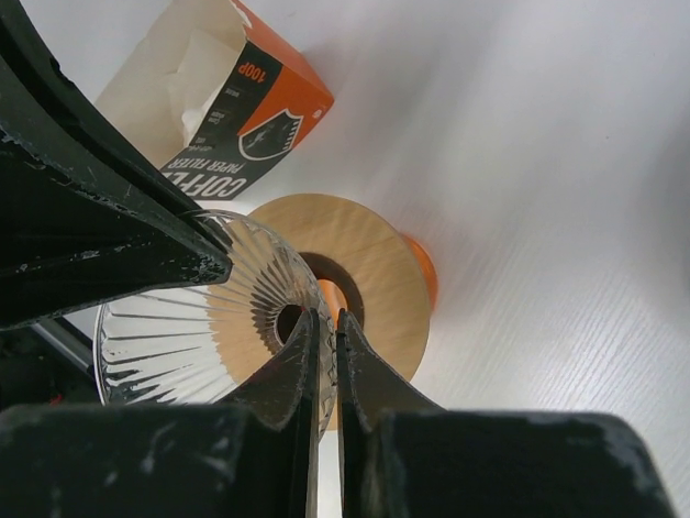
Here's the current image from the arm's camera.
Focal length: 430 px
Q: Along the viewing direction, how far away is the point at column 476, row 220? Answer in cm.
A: 31.7 cm
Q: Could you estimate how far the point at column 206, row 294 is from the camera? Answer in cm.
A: 20.7 cm
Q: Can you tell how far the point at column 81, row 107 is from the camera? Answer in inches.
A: 4.7 in
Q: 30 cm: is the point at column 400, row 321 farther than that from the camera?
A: Nope
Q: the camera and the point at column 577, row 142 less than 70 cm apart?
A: Yep
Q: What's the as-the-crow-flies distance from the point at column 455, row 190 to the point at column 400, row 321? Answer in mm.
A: 158 mm
